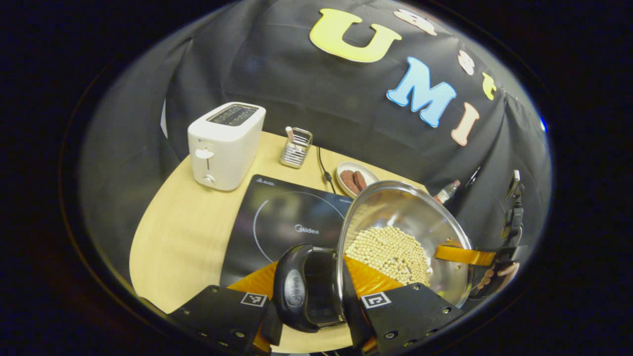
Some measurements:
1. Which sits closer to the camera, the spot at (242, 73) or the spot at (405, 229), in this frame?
the spot at (405, 229)
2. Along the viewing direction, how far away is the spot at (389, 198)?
approximately 225 mm
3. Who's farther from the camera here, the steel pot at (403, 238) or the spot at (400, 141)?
the spot at (400, 141)
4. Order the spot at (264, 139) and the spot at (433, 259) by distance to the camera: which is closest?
the spot at (433, 259)
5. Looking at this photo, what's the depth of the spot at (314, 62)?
approximately 346 mm
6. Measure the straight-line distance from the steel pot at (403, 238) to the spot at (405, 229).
approximately 21 mm
